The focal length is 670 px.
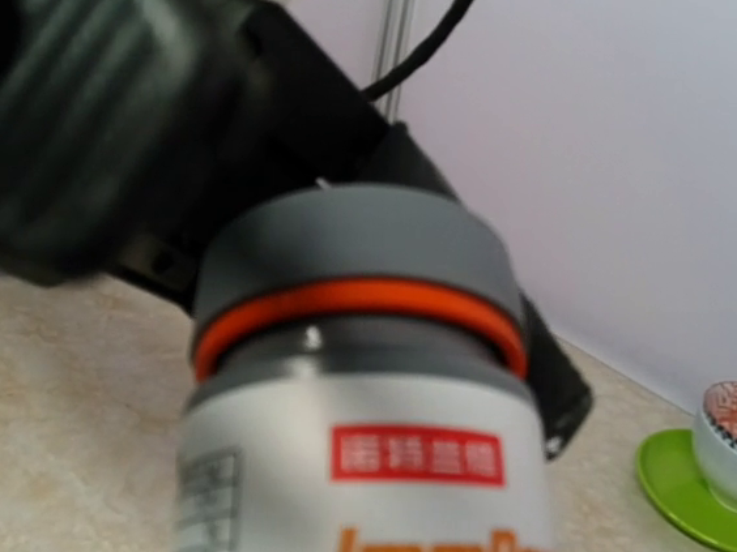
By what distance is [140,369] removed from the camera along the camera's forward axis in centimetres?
53.6

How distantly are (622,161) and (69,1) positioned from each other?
0.702 meters

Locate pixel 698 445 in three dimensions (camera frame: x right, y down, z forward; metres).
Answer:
(0.254, 0.131, 0.476)

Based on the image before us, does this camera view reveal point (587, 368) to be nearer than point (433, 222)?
No

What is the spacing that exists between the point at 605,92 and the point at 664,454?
14.80 inches

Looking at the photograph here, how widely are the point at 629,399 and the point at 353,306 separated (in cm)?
60.8

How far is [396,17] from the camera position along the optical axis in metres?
0.871

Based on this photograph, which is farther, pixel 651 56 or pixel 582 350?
pixel 582 350

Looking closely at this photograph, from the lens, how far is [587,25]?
2.208ft

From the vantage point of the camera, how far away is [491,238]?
9.6 centimetres

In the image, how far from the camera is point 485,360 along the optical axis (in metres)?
0.082

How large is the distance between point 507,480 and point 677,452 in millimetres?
532

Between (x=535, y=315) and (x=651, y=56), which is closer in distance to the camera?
(x=535, y=315)

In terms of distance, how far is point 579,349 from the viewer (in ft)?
2.310

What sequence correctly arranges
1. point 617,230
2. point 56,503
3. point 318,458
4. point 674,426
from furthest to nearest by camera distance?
1. point 617,230
2. point 674,426
3. point 56,503
4. point 318,458

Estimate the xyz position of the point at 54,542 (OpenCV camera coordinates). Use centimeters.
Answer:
(-18.6, 15.8, 35.6)

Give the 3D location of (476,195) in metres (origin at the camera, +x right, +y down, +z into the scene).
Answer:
(0.136, -0.102, 0.835)

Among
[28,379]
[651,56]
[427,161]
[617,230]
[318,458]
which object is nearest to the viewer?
[318,458]

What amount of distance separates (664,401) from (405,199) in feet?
2.047

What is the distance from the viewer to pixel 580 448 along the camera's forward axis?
534 millimetres

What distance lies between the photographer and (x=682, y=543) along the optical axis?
43.9 cm

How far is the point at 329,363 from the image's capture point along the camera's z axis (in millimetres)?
72

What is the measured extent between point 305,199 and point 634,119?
64.9 cm
